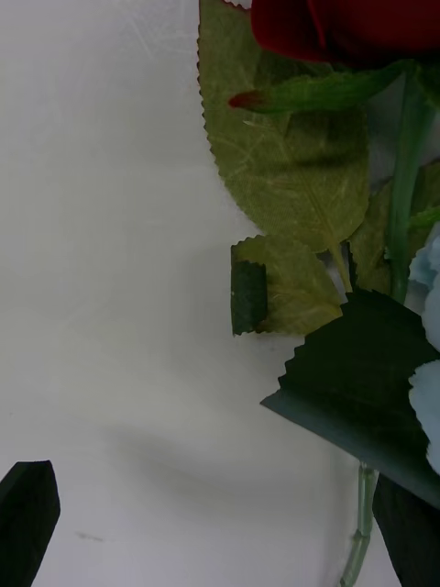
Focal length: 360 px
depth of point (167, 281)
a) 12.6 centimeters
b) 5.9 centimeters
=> a)
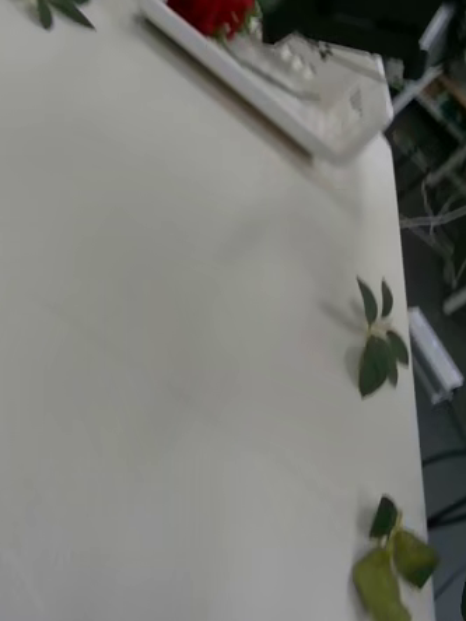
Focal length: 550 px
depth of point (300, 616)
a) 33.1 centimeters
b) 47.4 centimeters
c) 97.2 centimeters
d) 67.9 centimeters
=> a)
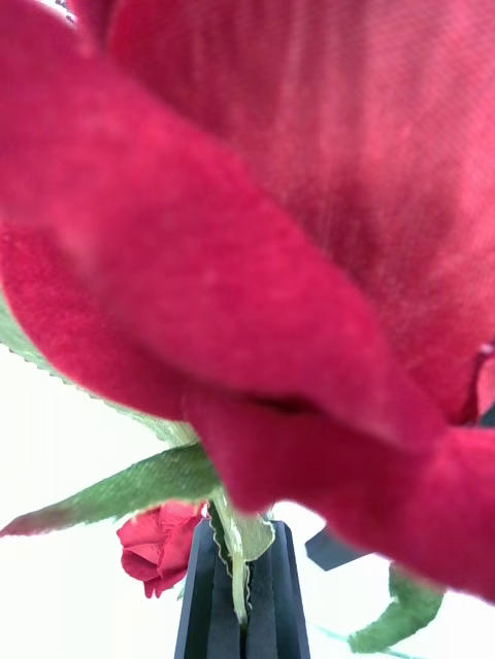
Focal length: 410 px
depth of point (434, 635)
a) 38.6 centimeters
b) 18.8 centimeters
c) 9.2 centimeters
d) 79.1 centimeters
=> a)
